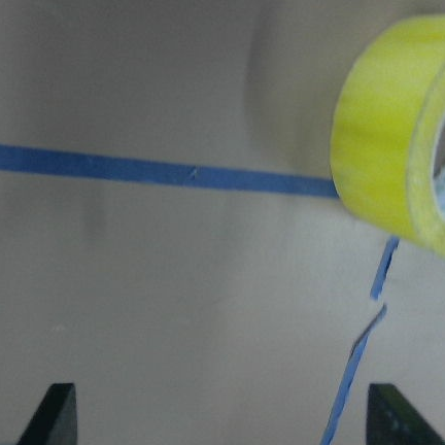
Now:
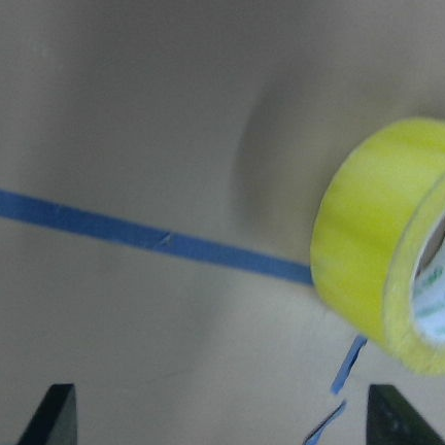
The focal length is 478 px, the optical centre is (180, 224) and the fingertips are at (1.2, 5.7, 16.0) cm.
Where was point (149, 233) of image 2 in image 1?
[177, 170]
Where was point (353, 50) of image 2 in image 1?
out of view
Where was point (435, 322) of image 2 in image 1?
out of view
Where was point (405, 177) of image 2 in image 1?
[409, 72]
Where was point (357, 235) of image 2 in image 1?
[372, 137]
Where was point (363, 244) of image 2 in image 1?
[378, 145]
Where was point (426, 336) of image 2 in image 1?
out of view
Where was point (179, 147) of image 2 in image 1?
[191, 83]
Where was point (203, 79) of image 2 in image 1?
[202, 14]
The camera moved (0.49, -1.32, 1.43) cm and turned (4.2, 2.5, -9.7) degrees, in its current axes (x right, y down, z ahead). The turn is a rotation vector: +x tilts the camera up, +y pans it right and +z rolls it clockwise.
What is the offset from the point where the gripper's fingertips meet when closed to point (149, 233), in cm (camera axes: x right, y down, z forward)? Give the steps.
Match in image 1: (177, 170)
Lens distortion: small
Without the rotation = (177, 170) rotated by (-4.2, -2.5, 9.7) degrees = (162, 204)
Disparity in y = 204 - 233 = -29 px
Pixels from centre = 204 - 224 = -20 px
Depth = (focal length * move down - pixels from centre * move ahead) / disparity = (478 * (-1.32) - (-20) * 1.43) / (-29) = (-630.96 - (-28.6)) / (-29) = -602.36 / (-29) = 20.8 cm
Right of the camera = (x - centre x) * depth / focal length = (149 - 180) * 20.8 / 478 = -1.3 cm
Down from the camera = (y - centre y) * depth / focal length = (233 - 224) * 20.8 / 478 = 0.4 cm
Offset = (right, down, depth) - fingertips = (-1.3, 0.4, 20.8) - (1.2, 5.7, 16.0) = (-2.5, -5.3, 4.8) cm
Is that point where the fingertips would close? no
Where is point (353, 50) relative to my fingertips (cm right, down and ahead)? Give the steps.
Match in image 1: out of view, so can't triangulate
Estimated depth ≈ 20.9 cm
Right of the camera = (x - centre x) * depth / focal length = (353 - 180) * 20.9 / 478 = 7.6 cm
Down from the camera = (y - centre y) * depth / focal length = (50 - 224) * 20.9 / 478 = -7.6 cm
Offset = (right, down, depth) - fingertips = (7.6, -7.6, 20.9) - (1.2, 5.7, 16.0) = (6.4, -13.3, 4.9) cm
Is that point where the fingertips would close? no
